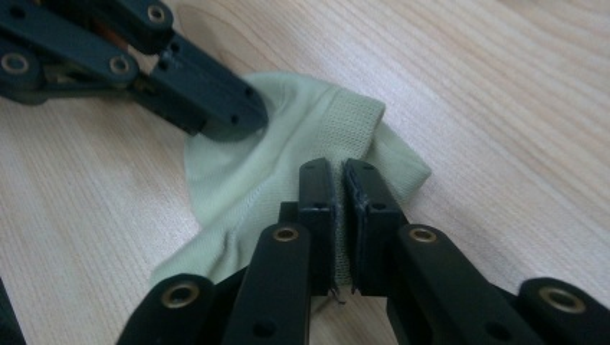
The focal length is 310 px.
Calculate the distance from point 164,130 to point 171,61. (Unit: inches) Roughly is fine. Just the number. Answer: 2
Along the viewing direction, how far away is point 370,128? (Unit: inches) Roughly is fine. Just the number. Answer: 4
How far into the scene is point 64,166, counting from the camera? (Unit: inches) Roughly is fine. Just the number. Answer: 5
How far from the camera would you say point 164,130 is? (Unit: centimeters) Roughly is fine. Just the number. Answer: 14
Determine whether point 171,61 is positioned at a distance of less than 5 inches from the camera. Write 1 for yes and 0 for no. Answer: 1
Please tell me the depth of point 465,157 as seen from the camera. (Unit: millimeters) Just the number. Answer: 118
